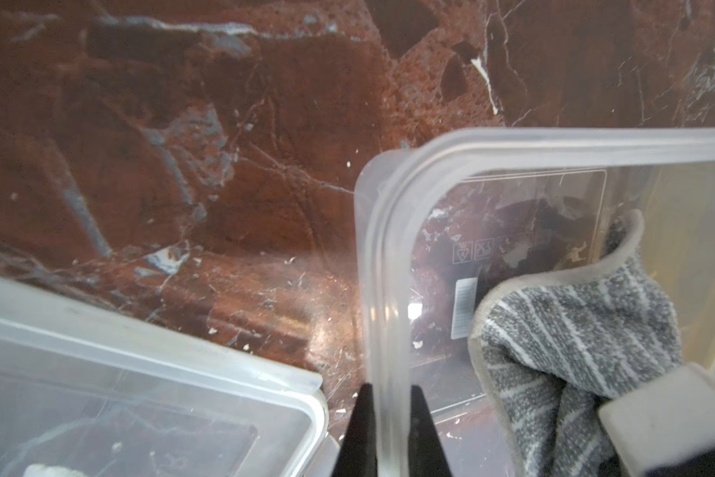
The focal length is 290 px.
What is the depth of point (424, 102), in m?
0.130
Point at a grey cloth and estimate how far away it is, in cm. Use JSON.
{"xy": [581, 335], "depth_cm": 13.8}
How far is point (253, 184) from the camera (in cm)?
11.3
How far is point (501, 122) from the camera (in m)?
0.148
